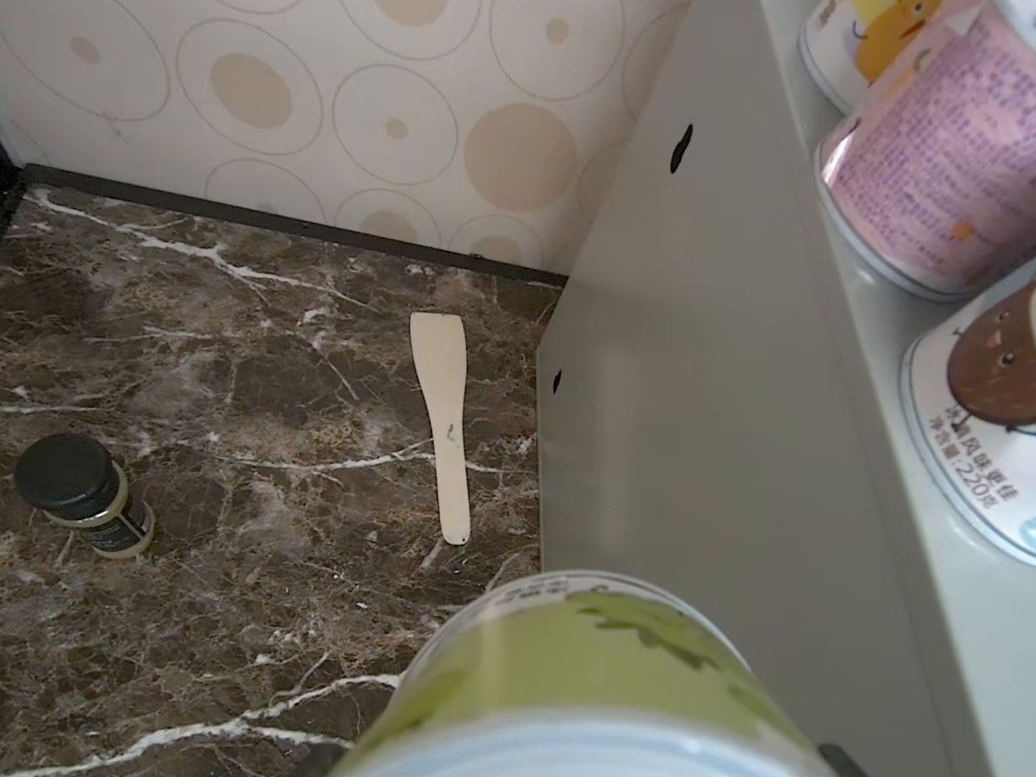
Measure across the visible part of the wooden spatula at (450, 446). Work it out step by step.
True span ≈ 21.0 cm
Opposite edges: (434, 314), (463, 544)
Span in the image = √((463 - 434)² + (544 - 314)²) = 232 px
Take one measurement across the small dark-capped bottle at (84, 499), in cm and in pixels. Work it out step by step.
True span ≈ 4.3 cm
Opposite edges: (65, 526), (113, 461)
Span in the image = √((113 - 65)² + (526 - 461)²) = 81 px
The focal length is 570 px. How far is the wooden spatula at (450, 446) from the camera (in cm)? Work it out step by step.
Distance from the camera = focal length · true span / span in the image = 570 · 21.0 / 232 = 51.6 cm
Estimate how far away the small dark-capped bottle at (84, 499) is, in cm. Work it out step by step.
Distance from the camera = focal length · true span / span in the image = 570 · 4.3 / 81 = 30.3 cm
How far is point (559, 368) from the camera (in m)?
0.48
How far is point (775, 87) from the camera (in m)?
0.23
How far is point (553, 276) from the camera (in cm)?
63.4
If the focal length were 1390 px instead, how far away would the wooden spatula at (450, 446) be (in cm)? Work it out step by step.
Distance from the camera = focal length · true span / span in the image = 1390 · 21.0 / 232 = 125.8 cm
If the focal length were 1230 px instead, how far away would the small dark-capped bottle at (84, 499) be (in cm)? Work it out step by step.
Distance from the camera = focal length · true span / span in the image = 1230 · 4.3 / 81 = 65.3 cm
